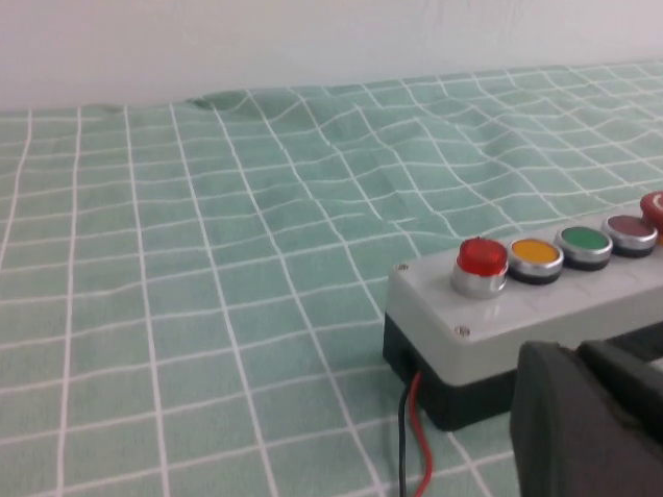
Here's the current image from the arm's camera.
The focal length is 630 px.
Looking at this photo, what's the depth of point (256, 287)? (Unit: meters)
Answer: I'd say 0.429 m.
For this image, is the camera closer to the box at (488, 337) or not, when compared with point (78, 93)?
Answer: yep
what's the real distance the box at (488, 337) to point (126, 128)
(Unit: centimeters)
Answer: Close to 47.4 cm.
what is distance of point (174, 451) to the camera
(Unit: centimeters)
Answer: 31.6 cm.
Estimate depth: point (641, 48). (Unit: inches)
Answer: Depth: 32.8 in.
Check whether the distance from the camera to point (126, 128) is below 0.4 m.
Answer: nope
